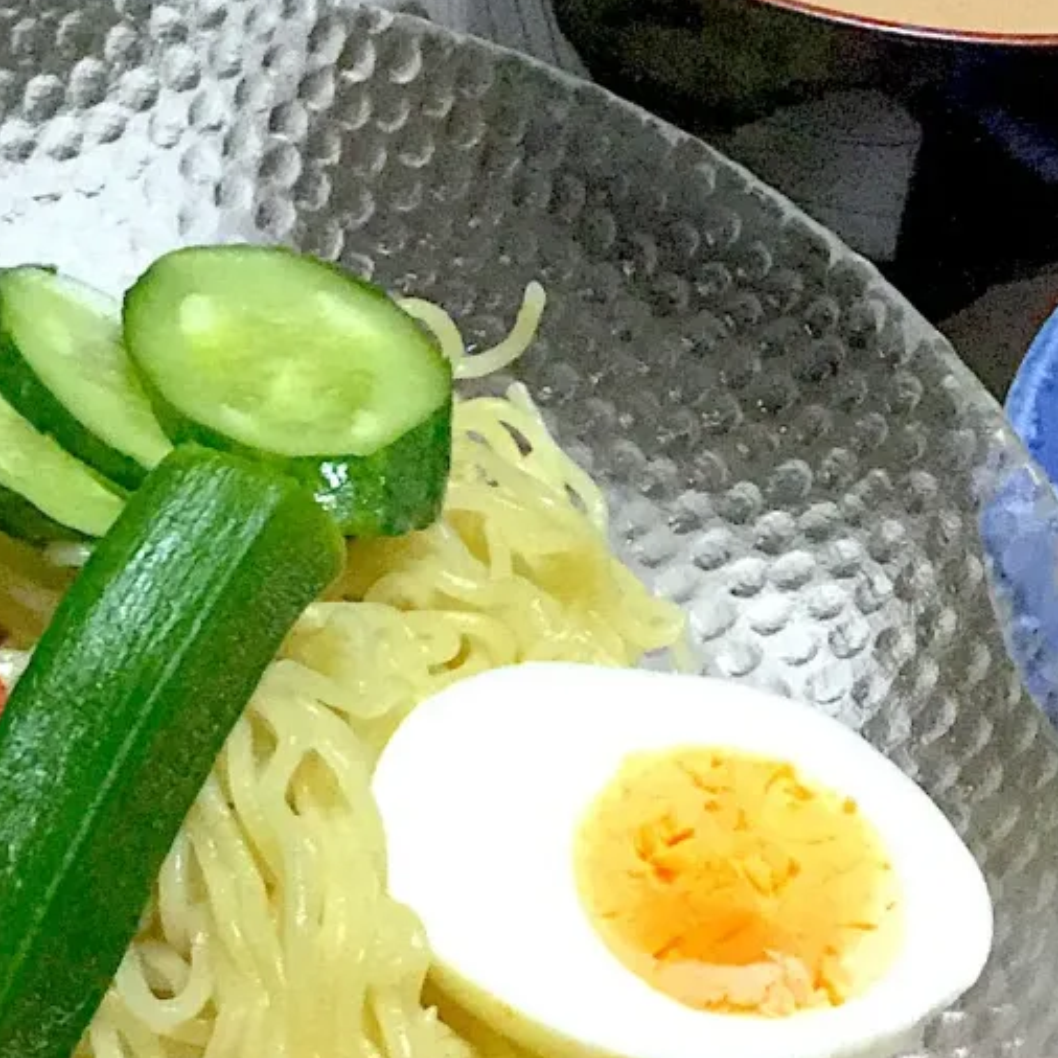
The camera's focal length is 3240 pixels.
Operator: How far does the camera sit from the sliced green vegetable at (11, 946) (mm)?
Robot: Around 273 millimetres.
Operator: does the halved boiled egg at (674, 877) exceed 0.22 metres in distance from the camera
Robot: Yes.
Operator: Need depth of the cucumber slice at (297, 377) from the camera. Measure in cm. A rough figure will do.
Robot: Estimated at 31 centimetres.
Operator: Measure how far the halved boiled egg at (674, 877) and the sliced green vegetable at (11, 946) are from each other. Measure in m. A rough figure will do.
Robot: The distance is about 0.06 metres.
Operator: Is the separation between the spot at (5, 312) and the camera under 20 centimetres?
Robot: No.
